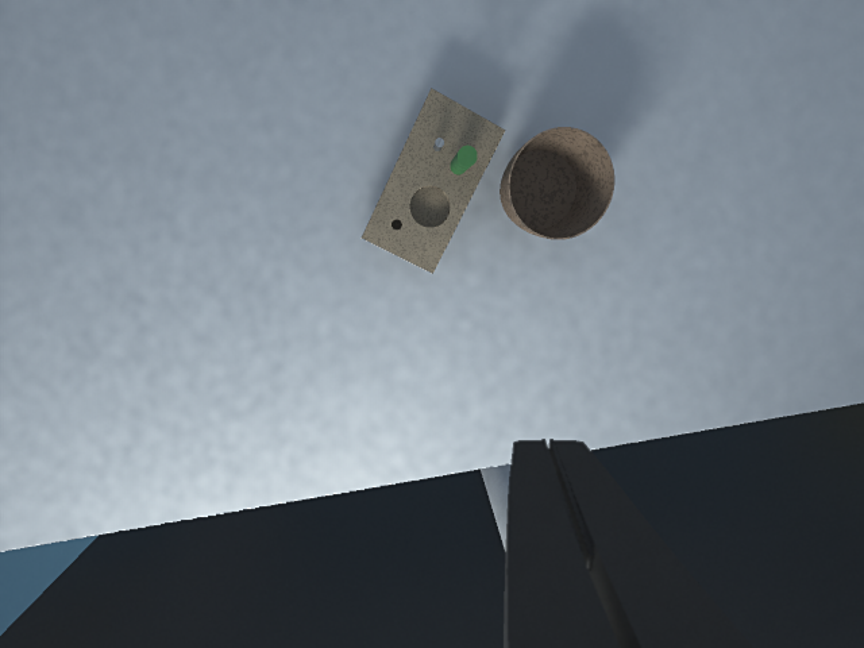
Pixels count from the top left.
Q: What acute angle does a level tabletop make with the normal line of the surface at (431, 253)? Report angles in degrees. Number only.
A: 90
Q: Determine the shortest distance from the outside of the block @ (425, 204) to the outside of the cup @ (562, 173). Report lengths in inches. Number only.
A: 0.6
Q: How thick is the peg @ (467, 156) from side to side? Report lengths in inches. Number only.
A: 0.6
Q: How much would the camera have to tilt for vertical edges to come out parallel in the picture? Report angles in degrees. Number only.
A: 77
